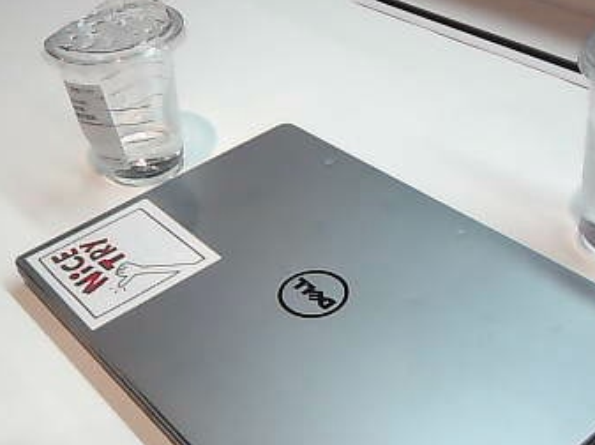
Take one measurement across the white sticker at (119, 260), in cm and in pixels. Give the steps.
Actual size ≈ 9.2 cm
Endpoints: (58, 295), (183, 226)
Apparent size = √((183 − 58)² + (295 − 226)²) = 143 px
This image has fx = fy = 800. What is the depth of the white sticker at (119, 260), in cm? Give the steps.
Depth = focal length × actual size / apparent size = 800 × 9.2 / 143 = 51.5 cm
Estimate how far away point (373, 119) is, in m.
0.635
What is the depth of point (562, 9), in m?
0.744
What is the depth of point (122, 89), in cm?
54.2
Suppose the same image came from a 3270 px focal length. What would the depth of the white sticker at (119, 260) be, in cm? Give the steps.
Depth = focal length × actual size / apparent size = 3270 × 9.2 / 143 = 210.4 cm
